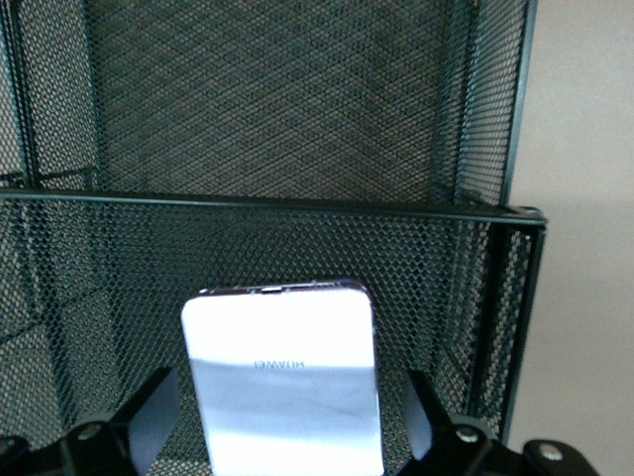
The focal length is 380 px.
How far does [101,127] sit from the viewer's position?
0.271 meters

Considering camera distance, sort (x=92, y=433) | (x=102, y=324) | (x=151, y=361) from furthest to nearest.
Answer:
(x=151, y=361) > (x=102, y=324) > (x=92, y=433)

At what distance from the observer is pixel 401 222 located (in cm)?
27.3

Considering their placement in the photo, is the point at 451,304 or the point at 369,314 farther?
the point at 451,304

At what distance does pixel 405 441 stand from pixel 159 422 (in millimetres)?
209

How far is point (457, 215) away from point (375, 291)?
163 millimetres

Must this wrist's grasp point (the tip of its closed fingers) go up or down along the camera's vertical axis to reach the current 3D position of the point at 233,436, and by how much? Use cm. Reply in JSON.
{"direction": "down", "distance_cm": 2.3}

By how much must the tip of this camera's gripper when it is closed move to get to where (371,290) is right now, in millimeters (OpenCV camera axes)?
(50, -22, 122)

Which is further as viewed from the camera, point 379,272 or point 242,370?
point 379,272

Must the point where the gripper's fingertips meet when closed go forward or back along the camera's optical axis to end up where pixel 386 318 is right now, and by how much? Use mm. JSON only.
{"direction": "forward", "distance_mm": 126}

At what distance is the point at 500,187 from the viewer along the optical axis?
148 mm

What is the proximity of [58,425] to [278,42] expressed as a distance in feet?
0.947

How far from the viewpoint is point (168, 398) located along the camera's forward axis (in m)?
0.141

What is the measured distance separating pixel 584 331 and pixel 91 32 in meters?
0.415

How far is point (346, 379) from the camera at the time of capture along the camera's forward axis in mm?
149

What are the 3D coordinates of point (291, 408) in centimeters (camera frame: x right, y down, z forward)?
(-1.1, 6.8, 15.4)

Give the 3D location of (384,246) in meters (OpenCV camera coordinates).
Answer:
(0.047, 0.005, 0.279)

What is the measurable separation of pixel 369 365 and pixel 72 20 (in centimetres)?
27.4

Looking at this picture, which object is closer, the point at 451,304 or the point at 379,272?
the point at 451,304

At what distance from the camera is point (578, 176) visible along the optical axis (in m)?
0.264

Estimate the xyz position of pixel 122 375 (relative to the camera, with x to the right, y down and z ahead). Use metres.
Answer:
(-0.161, 0.111, 0.310)

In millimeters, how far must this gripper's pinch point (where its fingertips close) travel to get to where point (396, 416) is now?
177

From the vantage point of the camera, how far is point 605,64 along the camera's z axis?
0.247 m

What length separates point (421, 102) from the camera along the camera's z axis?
0.257 m

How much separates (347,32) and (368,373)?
212mm

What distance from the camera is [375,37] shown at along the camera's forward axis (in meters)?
0.248

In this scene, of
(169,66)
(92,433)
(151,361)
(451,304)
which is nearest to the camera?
(92,433)
